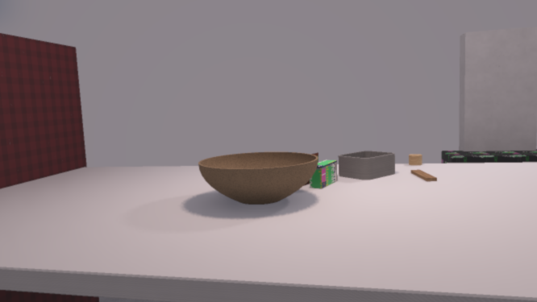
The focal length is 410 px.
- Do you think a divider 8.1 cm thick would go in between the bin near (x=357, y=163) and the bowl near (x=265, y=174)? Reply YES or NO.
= YES
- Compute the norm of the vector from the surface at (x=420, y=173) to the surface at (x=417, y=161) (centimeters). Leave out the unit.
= 16.2
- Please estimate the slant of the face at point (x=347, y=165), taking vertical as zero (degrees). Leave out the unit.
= 0
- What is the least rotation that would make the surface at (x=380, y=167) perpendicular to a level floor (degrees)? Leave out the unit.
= 0
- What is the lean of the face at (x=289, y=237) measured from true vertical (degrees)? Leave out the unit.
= 90
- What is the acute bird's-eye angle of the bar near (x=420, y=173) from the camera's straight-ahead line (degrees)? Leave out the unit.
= 1
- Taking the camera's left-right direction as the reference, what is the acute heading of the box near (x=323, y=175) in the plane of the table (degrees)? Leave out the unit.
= 60
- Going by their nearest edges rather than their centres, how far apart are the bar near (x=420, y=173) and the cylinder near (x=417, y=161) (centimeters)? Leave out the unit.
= 10.8
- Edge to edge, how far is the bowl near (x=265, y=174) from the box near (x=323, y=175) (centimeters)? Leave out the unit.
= 2.9
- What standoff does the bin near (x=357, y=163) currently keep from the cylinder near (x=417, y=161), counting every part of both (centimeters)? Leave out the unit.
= 12.4
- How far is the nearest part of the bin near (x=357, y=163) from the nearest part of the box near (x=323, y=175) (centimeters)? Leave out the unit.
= 4.6
